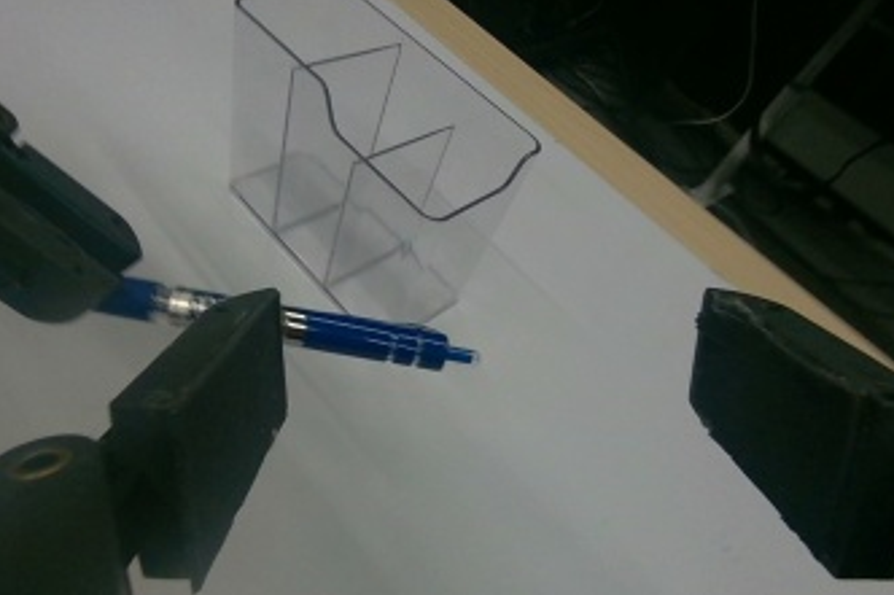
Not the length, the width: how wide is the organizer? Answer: 0.137 metres
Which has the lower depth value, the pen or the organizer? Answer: The pen
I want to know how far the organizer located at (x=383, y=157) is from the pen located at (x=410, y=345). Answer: 0.096 metres
